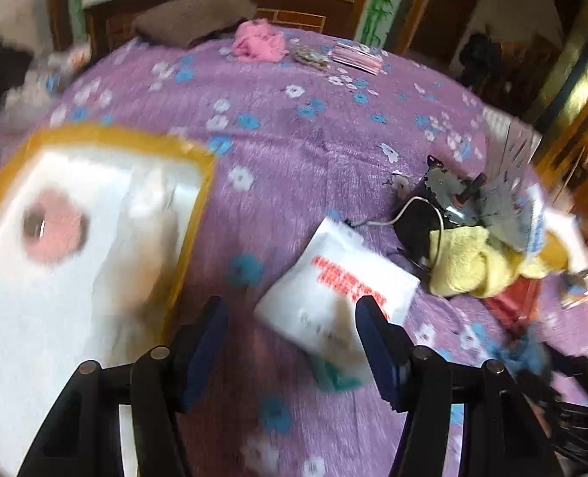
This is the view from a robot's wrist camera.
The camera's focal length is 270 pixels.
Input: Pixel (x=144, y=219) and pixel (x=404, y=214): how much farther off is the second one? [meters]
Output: 0.054
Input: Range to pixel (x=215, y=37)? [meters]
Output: 0.355
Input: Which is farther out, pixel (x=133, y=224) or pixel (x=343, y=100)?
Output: pixel (x=343, y=100)
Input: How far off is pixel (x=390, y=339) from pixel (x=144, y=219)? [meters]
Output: 0.139
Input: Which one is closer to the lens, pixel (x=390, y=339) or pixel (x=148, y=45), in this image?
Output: pixel (x=390, y=339)
